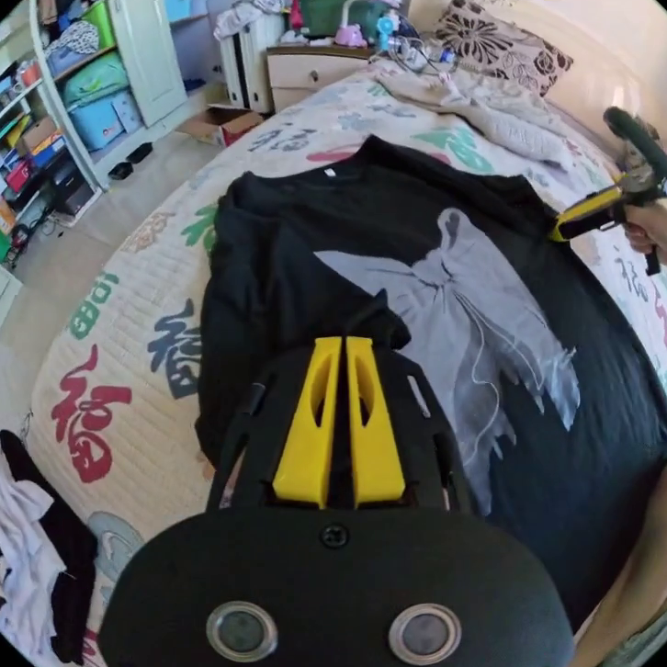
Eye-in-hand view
Operator: Along the viewing direction, how far away is the spot at (208, 427)? (Unit: cm) Return JSON.
Robot: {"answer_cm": 16.3}
Operator: Which one is closer up, the spot at (269, 204) or the spot at (538, 460)? Return JSON.
Robot: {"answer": "spot at (538, 460)"}
Operator: distance camera the spot at (279, 126)
(Unit: cm) Return JSON.
Robot: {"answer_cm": 36.1}
Operator: how far away is the spot at (139, 232) from the camera in this shot
(Unit: cm) Return JSON.
Robot: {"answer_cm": 25.7}
Operator: please estimate depth for the spot at (224, 121)
(Unit: cm) Return JSON.
Robot: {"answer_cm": 96.7}
Operator: Estimate the distance that separates the spot at (279, 126) and the spot at (139, 232). (Unit: cm) Return JSON.
Robot: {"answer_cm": 29.8}
